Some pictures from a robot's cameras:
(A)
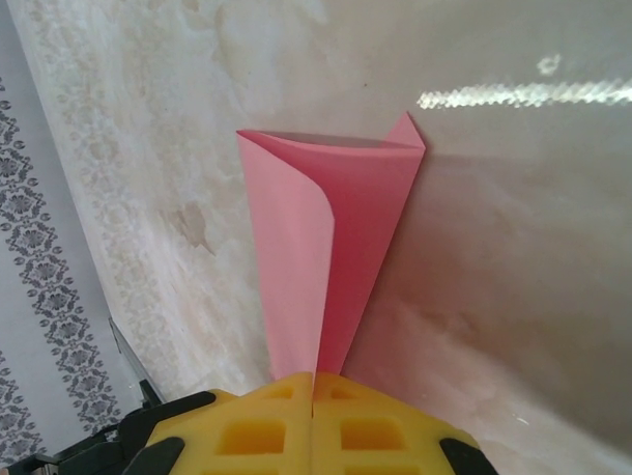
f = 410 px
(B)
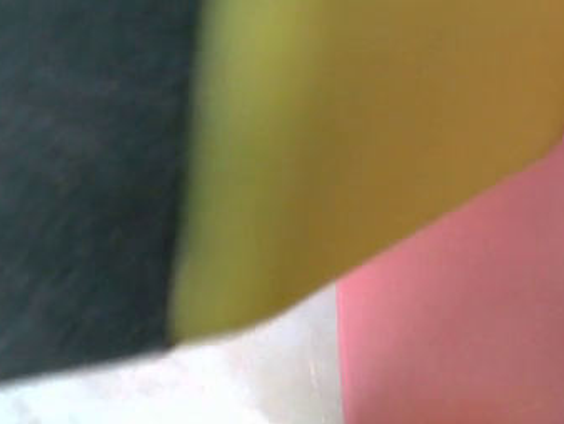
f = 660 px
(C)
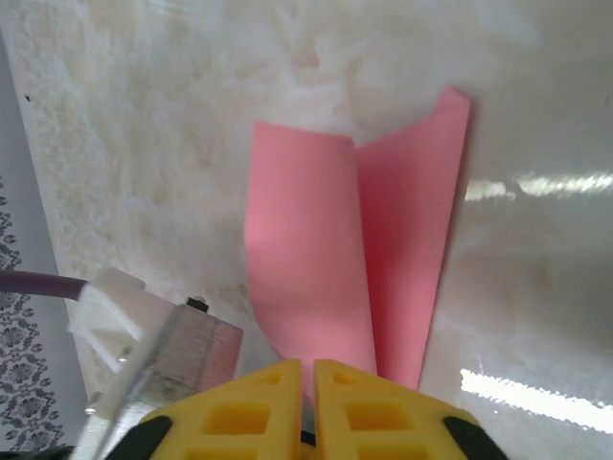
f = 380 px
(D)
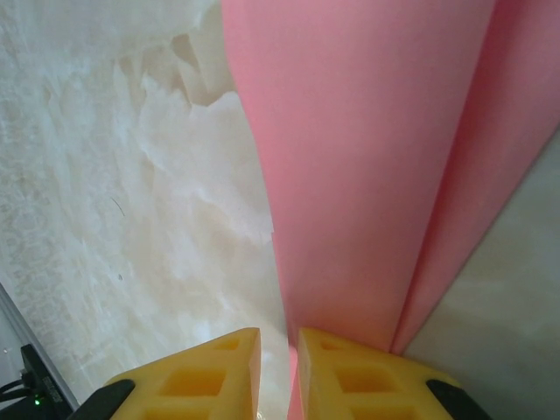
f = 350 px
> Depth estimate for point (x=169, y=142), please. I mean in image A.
The camera is 20.6 centimeters from point (x=169, y=142).
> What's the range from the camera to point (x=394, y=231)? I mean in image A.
10.2 centimeters or so.
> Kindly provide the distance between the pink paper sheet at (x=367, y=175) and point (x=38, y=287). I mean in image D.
Approximately 33.9 centimeters.
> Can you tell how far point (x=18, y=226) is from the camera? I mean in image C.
Maybe 55.6 centimeters.
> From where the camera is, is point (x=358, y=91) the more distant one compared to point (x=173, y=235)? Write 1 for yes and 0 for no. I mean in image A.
0
